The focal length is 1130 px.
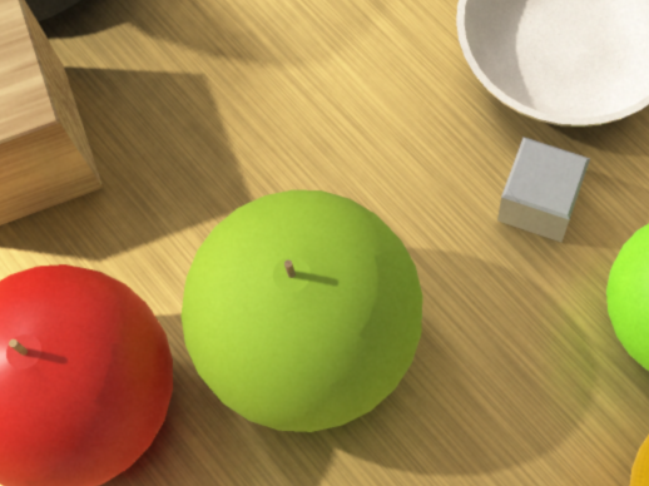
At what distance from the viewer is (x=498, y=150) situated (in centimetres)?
45.1

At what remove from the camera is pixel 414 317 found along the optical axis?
37.5cm

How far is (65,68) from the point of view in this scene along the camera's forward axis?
0.48 m

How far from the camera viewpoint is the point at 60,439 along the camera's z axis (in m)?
0.36

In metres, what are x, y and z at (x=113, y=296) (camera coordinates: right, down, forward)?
(-0.070, 0.018, 0.380)

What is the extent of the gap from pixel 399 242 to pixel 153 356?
0.09 m

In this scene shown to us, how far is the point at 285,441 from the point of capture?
417 mm

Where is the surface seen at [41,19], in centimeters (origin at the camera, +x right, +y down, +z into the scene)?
(-12.0, -9.5, 48.3)

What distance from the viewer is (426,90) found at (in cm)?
46.3

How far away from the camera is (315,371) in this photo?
35.7cm

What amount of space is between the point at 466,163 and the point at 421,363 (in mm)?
84

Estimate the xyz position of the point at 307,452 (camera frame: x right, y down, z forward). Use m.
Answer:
(-0.006, 0.077, 0.415)

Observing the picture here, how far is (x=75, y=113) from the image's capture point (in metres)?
0.46

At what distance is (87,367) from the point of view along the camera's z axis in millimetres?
362
